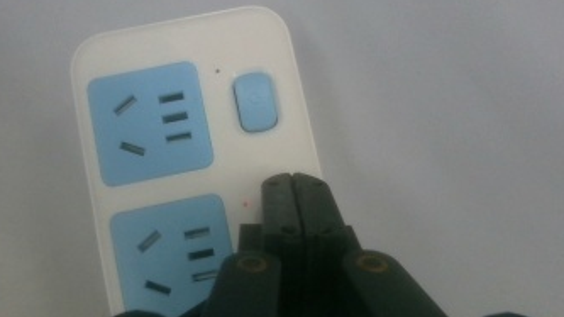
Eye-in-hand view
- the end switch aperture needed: 0.011 m
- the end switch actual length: 0.018 m
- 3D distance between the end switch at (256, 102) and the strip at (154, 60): 0.034 m
